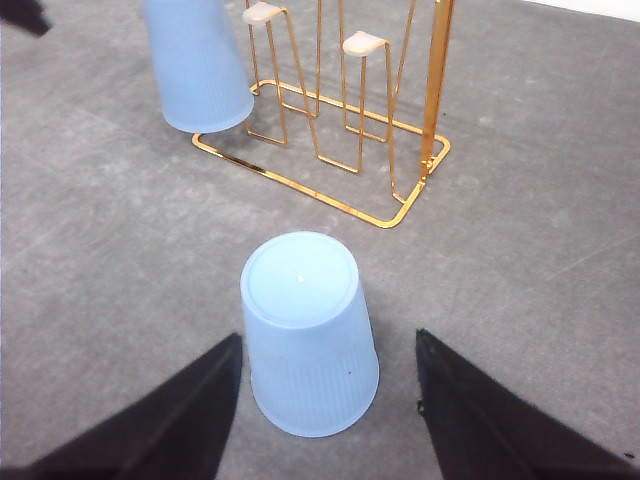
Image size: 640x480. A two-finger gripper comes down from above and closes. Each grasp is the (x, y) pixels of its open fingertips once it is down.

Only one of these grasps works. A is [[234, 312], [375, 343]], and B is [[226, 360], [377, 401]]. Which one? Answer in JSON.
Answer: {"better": "A", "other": "slips"}

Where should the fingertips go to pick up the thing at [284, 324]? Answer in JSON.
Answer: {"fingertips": [[229, 338], [384, 313]]}

